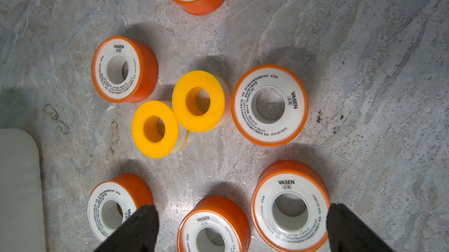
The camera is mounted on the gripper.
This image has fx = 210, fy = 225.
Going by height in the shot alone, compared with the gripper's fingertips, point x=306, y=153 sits higher.
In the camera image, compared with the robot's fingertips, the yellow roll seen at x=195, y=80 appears higher.
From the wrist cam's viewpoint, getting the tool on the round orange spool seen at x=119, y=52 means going up.
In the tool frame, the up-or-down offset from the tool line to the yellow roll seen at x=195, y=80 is 1 cm up.
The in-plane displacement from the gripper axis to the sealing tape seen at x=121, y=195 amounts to 13 cm left and 11 cm down.
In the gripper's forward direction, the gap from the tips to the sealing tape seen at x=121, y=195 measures 10 cm.
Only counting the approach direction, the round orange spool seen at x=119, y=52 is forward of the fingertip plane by 16 cm.
